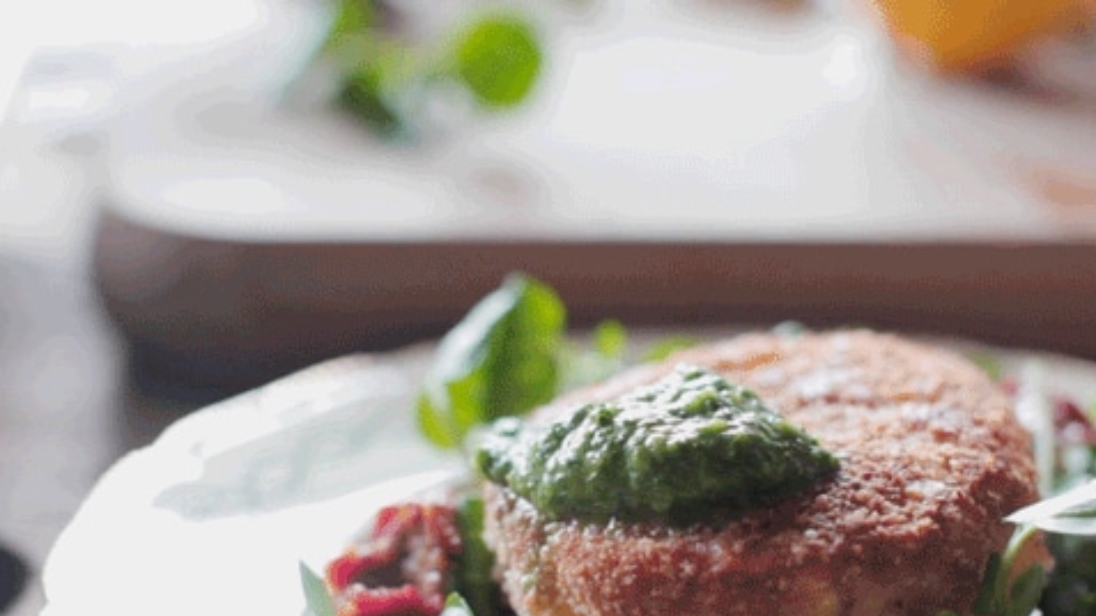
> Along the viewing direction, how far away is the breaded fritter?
approximately 37.8 cm
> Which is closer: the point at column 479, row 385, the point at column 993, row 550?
the point at column 993, row 550
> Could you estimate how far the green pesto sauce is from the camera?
approximately 38.1 cm
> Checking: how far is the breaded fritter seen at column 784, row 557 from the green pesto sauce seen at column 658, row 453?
approximately 2.3 cm
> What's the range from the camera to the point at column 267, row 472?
approximately 44.1 cm
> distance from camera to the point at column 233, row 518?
approximately 42.3 cm
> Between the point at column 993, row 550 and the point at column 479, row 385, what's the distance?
approximately 10.4 cm
